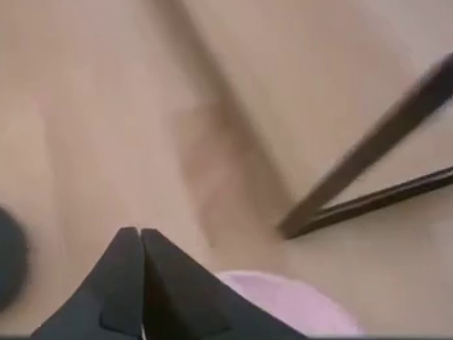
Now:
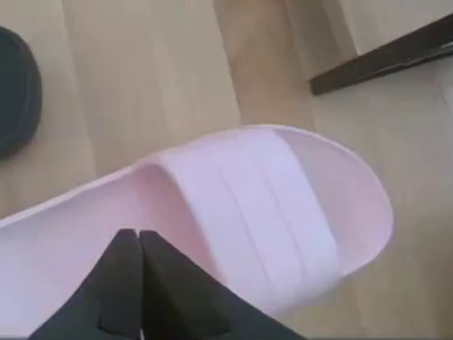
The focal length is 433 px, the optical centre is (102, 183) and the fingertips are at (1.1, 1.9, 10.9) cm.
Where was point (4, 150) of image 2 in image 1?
out of view
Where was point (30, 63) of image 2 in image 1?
[19, 232]
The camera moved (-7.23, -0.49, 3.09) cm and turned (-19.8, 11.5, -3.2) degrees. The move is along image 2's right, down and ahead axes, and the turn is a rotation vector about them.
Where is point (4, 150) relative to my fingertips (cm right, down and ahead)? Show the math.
Match in image 1: out of view, so can't triangulate
Depth ~ 22.8 cm
Right of the camera = (x - centre x) * depth / focal length = (4 - 102) * 22.8 / 433 = -5.2 cm
Down from the camera = (y - centre y) * depth / focal length = (150 - 183) * 22.8 / 433 = -1.7 cm
From the fingertips = (right, down, depth) - fingertips = (-5.2, -1.7, 22.8) - (1.1, 1.9, 10.9) = (-6.3, -3.6, 11.9) cm
If I closed now, would that point be between the fingertips? no
